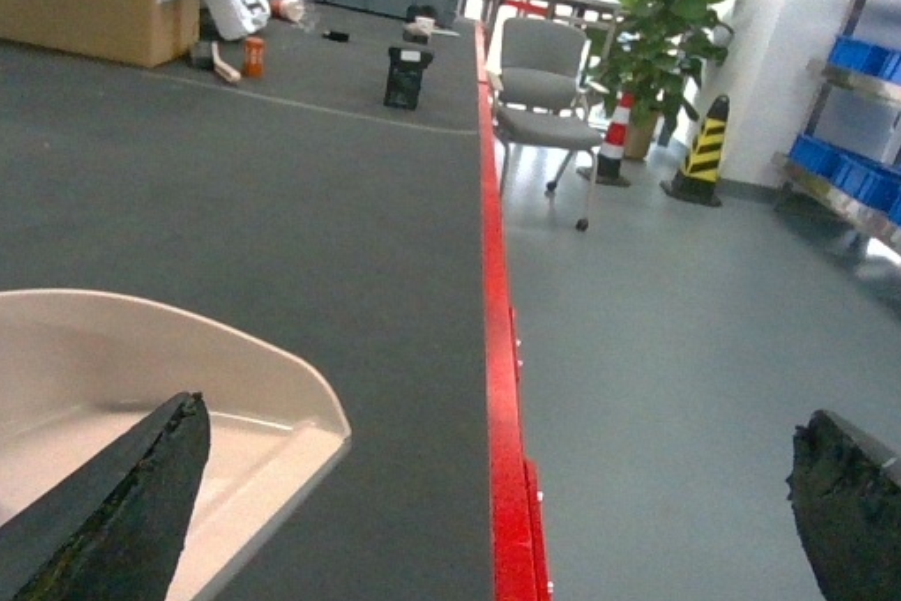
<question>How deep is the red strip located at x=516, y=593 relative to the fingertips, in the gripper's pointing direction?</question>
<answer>21.5 centimetres.</answer>
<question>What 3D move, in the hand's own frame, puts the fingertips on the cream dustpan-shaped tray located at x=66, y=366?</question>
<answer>18.2 centimetres left, 14.0 centimetres down, 17.8 centimetres forward.</answer>
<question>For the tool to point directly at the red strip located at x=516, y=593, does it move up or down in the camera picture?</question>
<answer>Down.</answer>
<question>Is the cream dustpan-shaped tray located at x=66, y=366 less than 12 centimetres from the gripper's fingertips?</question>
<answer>No.</answer>
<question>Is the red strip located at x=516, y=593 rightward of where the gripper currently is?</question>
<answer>Yes.</answer>
